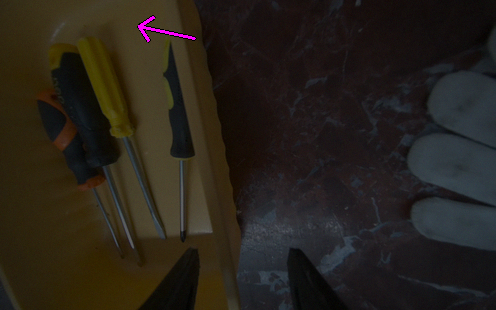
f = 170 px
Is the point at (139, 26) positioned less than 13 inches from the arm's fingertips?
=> Yep
